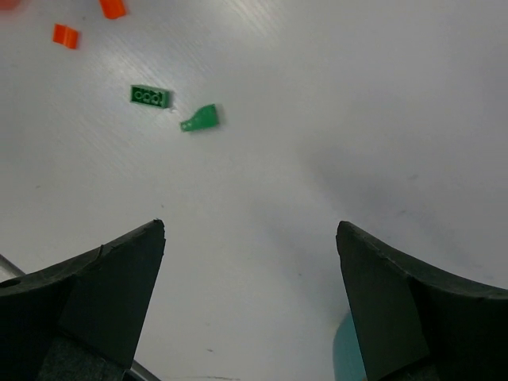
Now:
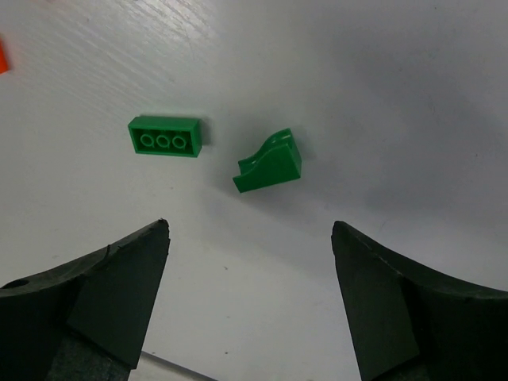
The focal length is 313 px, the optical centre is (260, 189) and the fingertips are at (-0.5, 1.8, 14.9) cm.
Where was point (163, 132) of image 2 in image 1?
[148, 91]
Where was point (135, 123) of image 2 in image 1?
[135, 84]
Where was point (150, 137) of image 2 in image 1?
[140, 93]
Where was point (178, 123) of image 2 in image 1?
[157, 89]
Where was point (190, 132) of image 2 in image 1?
[162, 94]
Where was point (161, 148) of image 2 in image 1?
[144, 101]
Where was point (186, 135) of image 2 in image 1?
[160, 95]
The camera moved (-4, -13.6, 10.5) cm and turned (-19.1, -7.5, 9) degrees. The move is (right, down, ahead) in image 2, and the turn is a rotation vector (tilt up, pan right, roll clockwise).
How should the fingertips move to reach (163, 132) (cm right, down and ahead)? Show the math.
Same point in image 1: (148, 91)
Lens distortion: small
Corrected for the turn = (148, 91) rotated by (19.1, 7.5, -9) degrees = (154, -14)
Shift in y = -14 - 132 = -146 px
Pixels from centre = -14 - 189 = -203 px
Depth = (focal length * move down - pixels from centre * move ahead) / shift = (313 * (-13.6) - (-203) * 10.5) / (-146) = (-4256.8 - (-2131.5)) / (-146) = -2125.3 / (-146) = 14.6 cm
Right of the camera = (x - centre x) * depth / focal length = (163 - 260) * 14.6 / 313 = -4.5 cm
Down from the camera = (y - centre y) * depth / focal length = (132 - 189) * 14.6 / 313 = -2.7 cm
Offset = (right, down, depth) - fingertips = (-4.5, -2.7, 14.6) - (-0.5, 1.8, 14.9) = (-4.0, -4.5, -0.3) cm
If I closed now, would that point be between the fingertips? no
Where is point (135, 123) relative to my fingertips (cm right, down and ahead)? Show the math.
Same point in image 1: (135, 84)
Lens distortion: small
Corrected for the turn = (135, 84) rotated by (19.1, 7.5, -9) degrees = (138, -20)
Shift in y = -20 - 123 = -143 px
Pixels from centre = -20 - 189 = -209 px
Depth = (focal length * move down - pixels from centre * move ahead) / shift = (313 * (-13.6) - (-209) * 10.5) / (-143) = (-4256.8 - (-2194.5)) / (-143) = -2062.3 / (-143) = 14.4 cm
Right of the camera = (x - centre x) * depth / focal length = (135 - 260) * 14.4 / 313 = -5.8 cm
Down from the camera = (y - centre y) * depth / focal length = (123 - 189) * 14.4 / 313 = -3.0 cm
Offset = (right, down, depth) - fingertips = (-5.8, -3.0, 14.4) - (-0.5, 1.8, 14.9) = (-5.3, -4.8, -0.5) cm
If I closed now, would that point be between the fingertips? no
